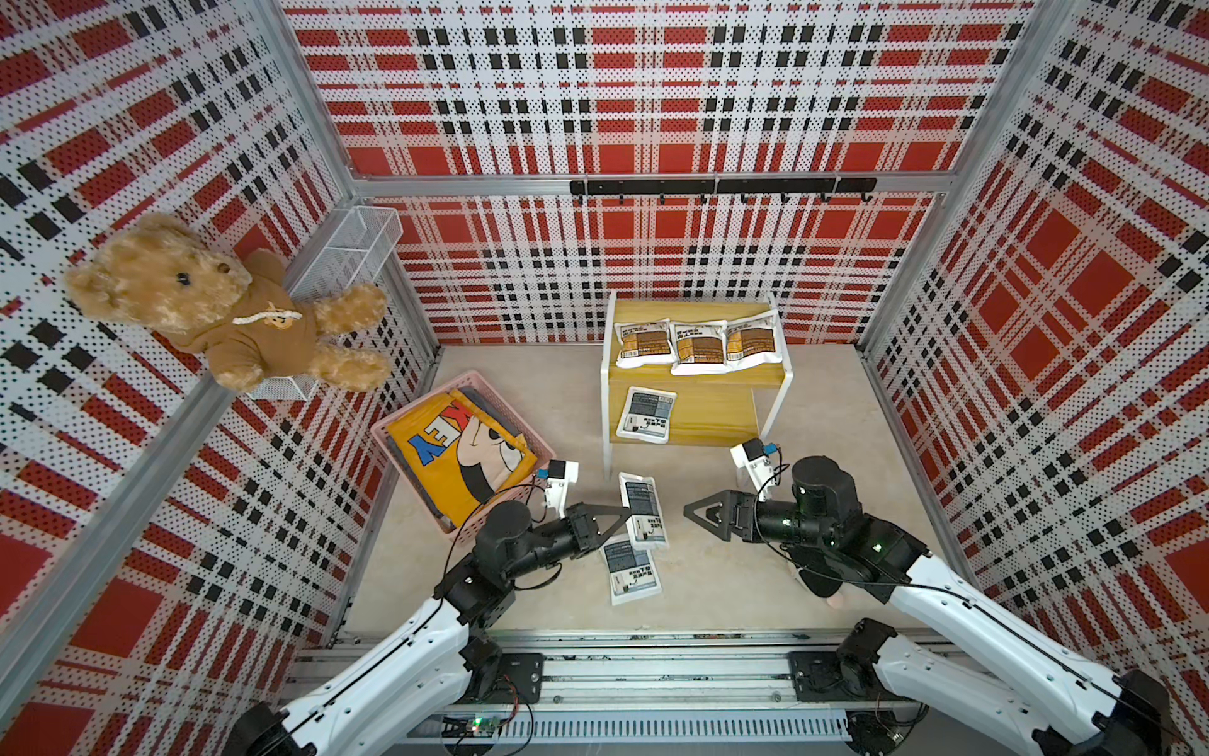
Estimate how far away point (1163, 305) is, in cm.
58.1
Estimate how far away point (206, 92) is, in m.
0.624
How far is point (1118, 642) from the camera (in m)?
0.639
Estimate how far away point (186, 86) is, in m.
0.596
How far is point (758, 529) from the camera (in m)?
0.632
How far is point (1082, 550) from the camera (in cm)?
68.9
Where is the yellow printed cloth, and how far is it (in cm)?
(465, 455), 94.9 cm
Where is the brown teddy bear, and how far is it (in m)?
(153, 271), 0.489 m
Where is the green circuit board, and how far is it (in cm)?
(480, 727), 70.2 cm
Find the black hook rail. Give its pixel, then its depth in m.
(700, 187), 0.914 m
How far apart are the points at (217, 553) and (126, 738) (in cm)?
20.1
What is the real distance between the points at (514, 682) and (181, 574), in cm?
47.4
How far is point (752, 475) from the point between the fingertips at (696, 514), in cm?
11.0
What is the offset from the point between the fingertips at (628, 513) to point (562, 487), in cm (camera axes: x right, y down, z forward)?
-10.0, -4.6, -2.3
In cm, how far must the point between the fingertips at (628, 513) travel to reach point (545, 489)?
13.4
